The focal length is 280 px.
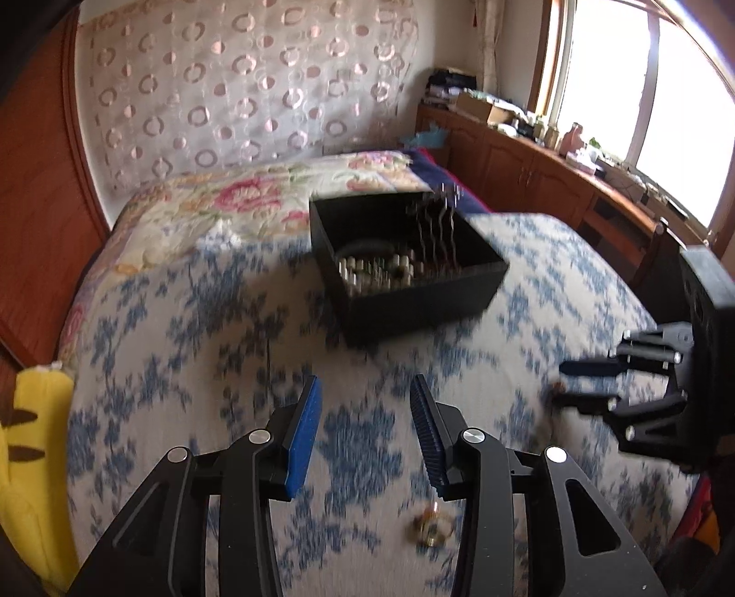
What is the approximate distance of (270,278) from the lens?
9.61 inches

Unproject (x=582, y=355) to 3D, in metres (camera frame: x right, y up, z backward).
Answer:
(0.205, -0.041, -0.210)

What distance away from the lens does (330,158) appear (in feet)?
3.971

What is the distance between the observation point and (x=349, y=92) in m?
1.517

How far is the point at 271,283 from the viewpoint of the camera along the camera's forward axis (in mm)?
240

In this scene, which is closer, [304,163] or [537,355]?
[537,355]

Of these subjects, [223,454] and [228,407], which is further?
[228,407]

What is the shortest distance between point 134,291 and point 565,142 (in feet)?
5.972

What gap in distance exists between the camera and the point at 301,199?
926 mm

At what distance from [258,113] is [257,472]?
2.040m

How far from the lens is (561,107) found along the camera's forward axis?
117.7cm

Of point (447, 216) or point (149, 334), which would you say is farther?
point (447, 216)

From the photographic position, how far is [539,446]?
0.514 feet

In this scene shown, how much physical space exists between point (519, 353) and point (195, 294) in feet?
0.949

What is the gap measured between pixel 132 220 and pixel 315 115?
142.1 centimetres

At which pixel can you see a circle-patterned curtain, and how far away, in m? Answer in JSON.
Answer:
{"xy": [248, 87], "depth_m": 1.256}

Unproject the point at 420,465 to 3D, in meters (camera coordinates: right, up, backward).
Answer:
(0.032, -0.092, -0.150)

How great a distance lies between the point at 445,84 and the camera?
4.894 feet
